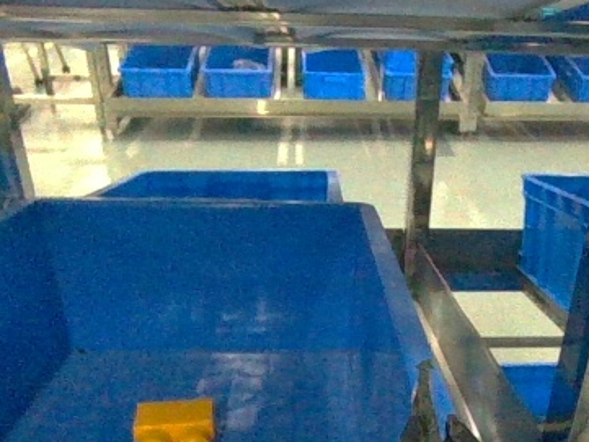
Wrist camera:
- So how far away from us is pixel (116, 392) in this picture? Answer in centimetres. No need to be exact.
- About 65 centimetres.
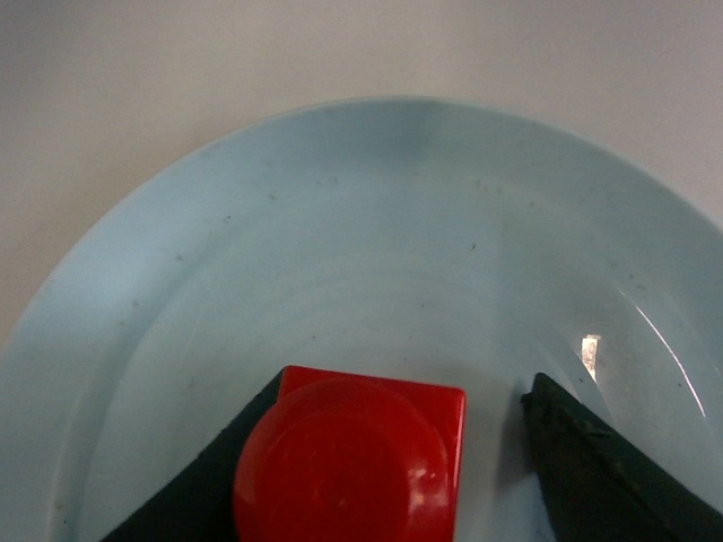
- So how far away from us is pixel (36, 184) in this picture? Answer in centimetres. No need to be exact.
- About 15 centimetres.
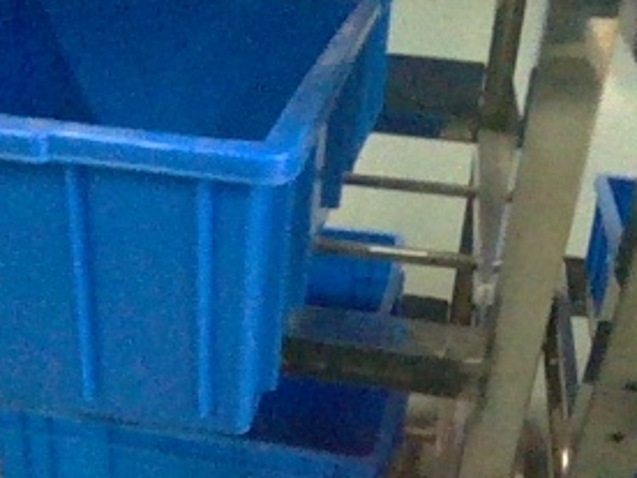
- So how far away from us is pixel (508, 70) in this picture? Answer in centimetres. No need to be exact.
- About 126 centimetres.
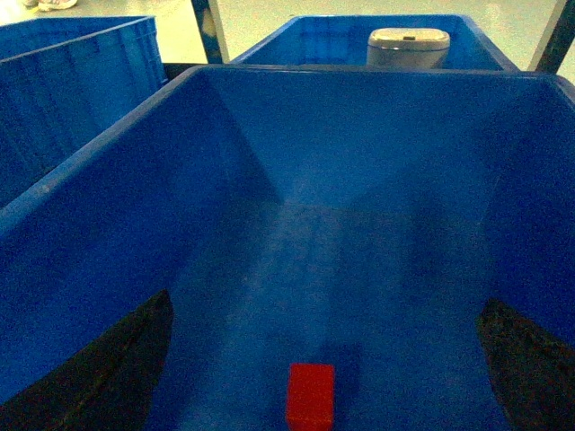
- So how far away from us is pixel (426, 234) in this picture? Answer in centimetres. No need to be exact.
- About 41 centimetres.
